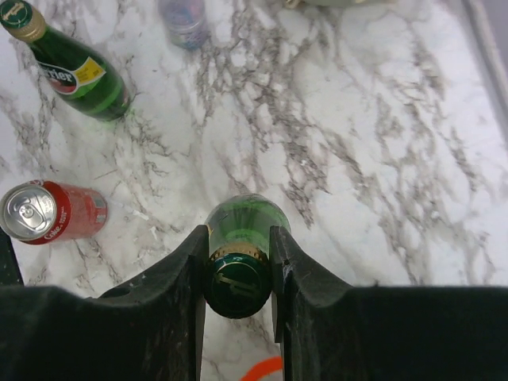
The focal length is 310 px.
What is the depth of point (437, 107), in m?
0.459
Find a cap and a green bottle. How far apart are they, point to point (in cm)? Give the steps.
Cap: at (236, 289), depth ≈ 11.2 cm
Green bottle: at (80, 75), depth ≈ 30.5 cm
Gap in the image plane ≈ 22.3 cm
Depth gap = 30.5 - 11.2 = 19.3 cm
Distance = √(gap in the image plane² + depth gap²) = √(22.3² + 19.3²) = 29.5 cm
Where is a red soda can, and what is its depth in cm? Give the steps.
Pixel: (43, 212)
Edges: (53, 182), (53, 240)
Size in pixels = 240 - 182 = 58 px
Real size ≈ 5.7 cm
Depth = focal length · real size / size in pixels = 310 · 5.7 / 58 = 30.5 cm
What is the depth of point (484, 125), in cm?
46.3
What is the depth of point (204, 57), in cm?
43.6
